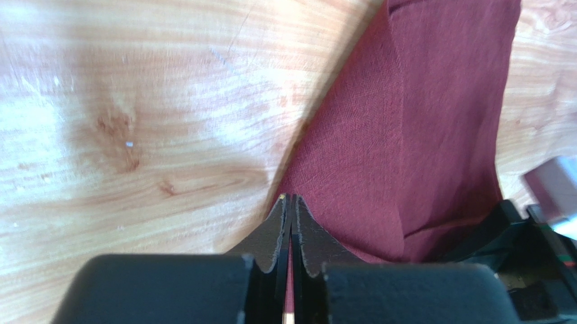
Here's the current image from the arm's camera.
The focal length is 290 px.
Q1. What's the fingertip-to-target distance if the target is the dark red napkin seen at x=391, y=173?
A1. ~9.2 centimeters

